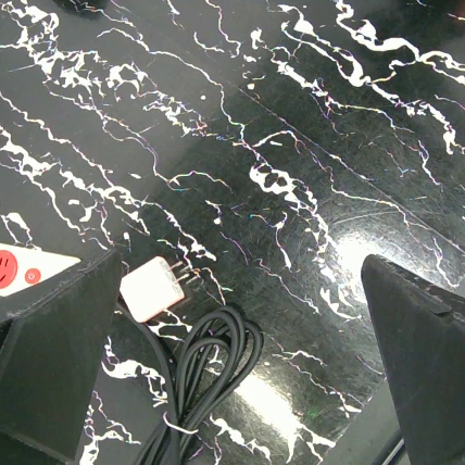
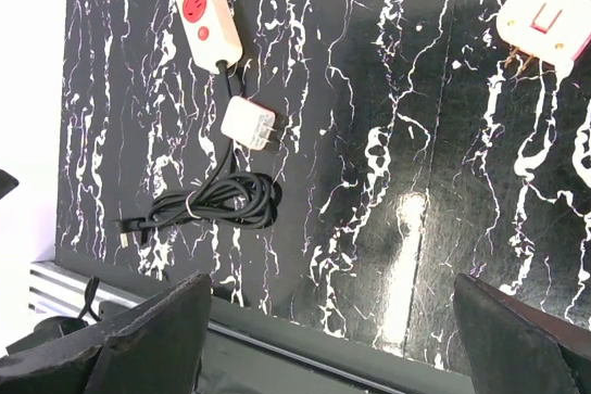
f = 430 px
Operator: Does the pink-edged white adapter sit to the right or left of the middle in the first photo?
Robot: left
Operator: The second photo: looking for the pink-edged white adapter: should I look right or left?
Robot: right
